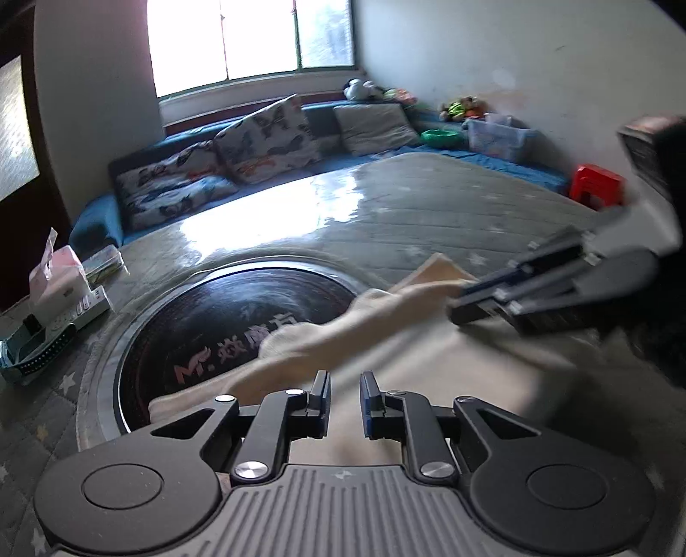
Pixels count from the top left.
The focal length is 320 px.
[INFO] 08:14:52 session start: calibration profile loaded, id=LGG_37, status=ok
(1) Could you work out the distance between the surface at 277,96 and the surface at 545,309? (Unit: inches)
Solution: 114.9 in
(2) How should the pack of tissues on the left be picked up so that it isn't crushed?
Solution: Gently, with a light grip
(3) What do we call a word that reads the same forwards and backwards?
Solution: A word that reads the same both ways is called a palindrome.
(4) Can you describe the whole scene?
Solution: A beige cloth lies on a grey, star-patterned surface with a large dark round panel, with one black gripper in the foreground and another reaching in from the right. Behind it is a blue sofa with patterned cushions beneath a bright window. Soft toys, a green bowl, a plastic bin and a red stool are towards the back right.
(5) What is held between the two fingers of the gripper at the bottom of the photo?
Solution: Nothing, its fingers are apart
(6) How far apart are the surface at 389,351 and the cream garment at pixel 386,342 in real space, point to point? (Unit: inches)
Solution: 0.3 in
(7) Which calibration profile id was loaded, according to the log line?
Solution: LGG_37
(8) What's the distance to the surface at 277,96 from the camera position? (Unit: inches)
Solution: 91.6 in
